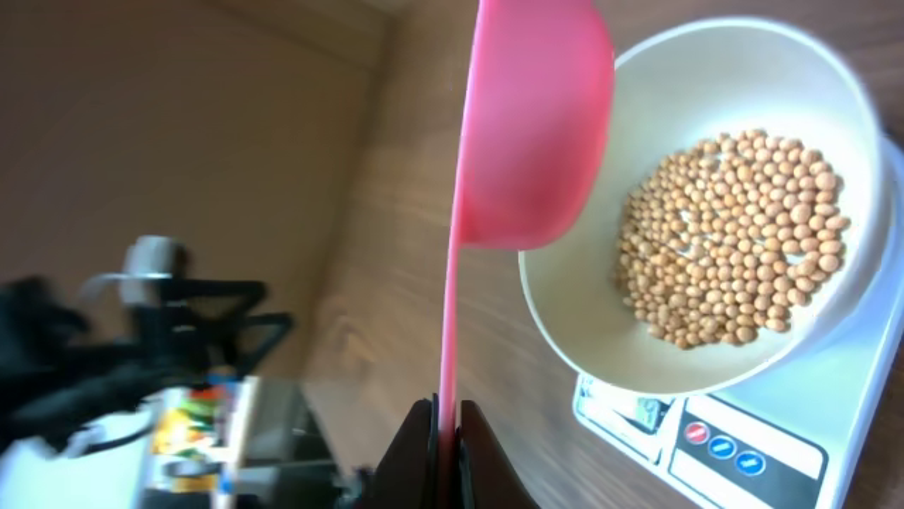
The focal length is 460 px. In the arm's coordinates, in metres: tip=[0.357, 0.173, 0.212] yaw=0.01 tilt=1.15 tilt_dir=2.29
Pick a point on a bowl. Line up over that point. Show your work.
Bowl: pixel (848, 85)
Where the gripper would land: (824, 419)
Offset right in the image ≈ 0.057 m
Offset up in the image ≈ 0.102 m
Image right, in the arm's axes = (cos(yaw), sin(yaw)) = (cos(0.01), sin(0.01)) = (1.000, 0.010)
Image up, in the arm's axes = (-sin(yaw), cos(yaw)) = (-0.010, 1.000)
Move = offset right × image right + offset up × image up = 0.057 × (1.000, 0.010) + 0.102 × (-0.010, 1.000) = (0.056, 0.103) m
Target = tip + move = (0.357, 0.173) + (0.056, 0.103) = (0.413, 0.276) m
Length of the move = √(0.056² + 0.103²) = 0.117 m
Lined up to begin with (within 0.02 m)? 0.117 ≥ 0.02, so no
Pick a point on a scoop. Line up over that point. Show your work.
Scoop: pixel (530, 129)
Where the gripper would land: (824, 419)
Offset right in the image ≈ 0.018 m (measured parallel to the ground, though from here the point appears left of the landing spot)
Offset up in the image ≈ 0.065 m
Image right, in the arm's axes = (cos(yaw), sin(yaw)) = (cos(0.01), sin(0.01)) = (1.000, 0.010)
Image up, in the arm's axes = (-sin(yaw), cos(yaw)) = (-0.010, 1.000)
Move = offset right × image right + offset up × image up = 0.018 × (1.000, 0.010) + 0.065 × (-0.010, 1.000) = (0.017, 0.065) m
Target = tip + move = (0.357, 0.173) + (0.017, 0.065) = (0.374, 0.238) m
Length of the move = √(0.017² + 0.065²) = 0.067 m
Lined up to begin with (within 0.02 m)? 0.067 ≥ 0.02, so no
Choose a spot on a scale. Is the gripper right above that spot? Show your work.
Scale: pixel (791, 426)
Where the gripper would land: (824, 419)
Offset right in the image ≈ -0.013 m
Offset up in the image ≈ -0.004 m
Image right, in the arm's axes = (cos(yaw), sin(yaw)) = (cos(0.01), sin(0.01)) = (1.000, 0.010)
Image up, in the arm's axes = (-sin(yaw), cos(yaw)) = (-0.010, 1.000)
Move = offset right × image right + offset up × image up = -0.013 × (1.000, 0.010) + (-0.004) × (-0.010, 1.000) = (-0.013, -0.004) m
Target = tip + move = (0.357, 0.173) + (-0.013, -0.004) = (0.344, 0.169) m
Length of the move = √((-0.013)² + (-0.004)²) = 0.014 m
Lined up (within 0.02 m)? 0.014 < 0.02, so yes
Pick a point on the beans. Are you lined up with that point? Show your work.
Beans: pixel (728, 241)
Where the gripper would land: (824, 419)
Offset right in the image ≈ -0.013 m
Offset up in the image ≈ 0.083 m
Image right, in the arm's axes = (cos(yaw), sin(yaw)) = (cos(0.01), sin(0.01)) = (1.000, 0.010)
Image up, in the arm's axes = (-sin(yaw), cos(yaw)) = (-0.010, 1.000)
Move = offset right × image right + offset up × image up = -0.013 × (1.000, 0.010) + 0.083 × (-0.010, 1.000) = (-0.014, 0.083) m
Target = tip + move = (0.357, 0.173) + (-0.014, 0.083) = (0.343, 0.256) m
Length of the move = √((-0.014)² + 0.083²) = 0.084 m
Lined up (within 0.02 m)? 0.084 ≥ 0.02, so no
